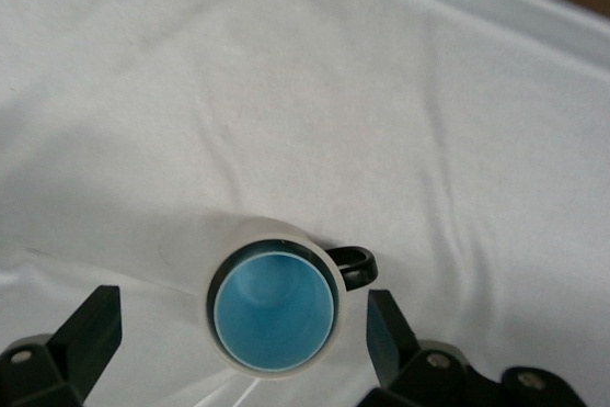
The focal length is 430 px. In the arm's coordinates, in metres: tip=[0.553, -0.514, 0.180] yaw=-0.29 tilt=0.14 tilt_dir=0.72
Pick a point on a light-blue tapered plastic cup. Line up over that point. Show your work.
Light-blue tapered plastic cup: at (274, 300)
Spot straight below the gripper: (244, 255)
Error right in the image ≈ 0.023 m
Error up in the image ≈ -0.050 m
Image right, in the arm's axes = (cos(yaw), sin(yaw)) = (cos(-0.29), sin(-0.29)) = (0.958, -0.286)
Image up, in the arm's axes = (-sin(yaw), cos(yaw)) = (0.286, 0.958)
Move = error right * image right + error up * image up = 0.023 * (0.958, -0.286) + (-0.050) * (0.286, 0.958) = (0.008, -0.054) m
Target = tip + move = (0.553, -0.514) + (0.008, -0.054) = (0.561, -0.568) m
Distance to move = sqrt(0.008^2 + (-0.054)^2) = 0.055 m
Lined up to begin with (within 0.02 m)? 0.055 >= 0.02, so no
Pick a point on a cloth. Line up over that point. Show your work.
Cloth: at (160, 60)
Spot straight below the gripper: (244, 255)
Error right in the image ≈ -0.065 m
Error up in the image ≈ 0.139 m
Image right, in the arm's axes = (cos(yaw), sin(yaw)) = (cos(-0.29), sin(-0.29)) = (0.958, -0.286)
Image up, in the arm's axes = (-sin(yaw), cos(yaw)) = (0.286, 0.958)
Move = error right * image right + error up * image up = -0.065 * (0.958, -0.286) + 0.139 * (0.286, 0.958) = (-0.023, 0.152) m
Target = tip + move = (0.553, -0.514) + (-0.023, 0.152) = (0.530, -0.362) m
Distance to move = sqrt((-0.023)^2 + 0.152^2) = 0.154 m
Lined up to begin with (within 0.02 m)? 0.154 >= 0.02, so no
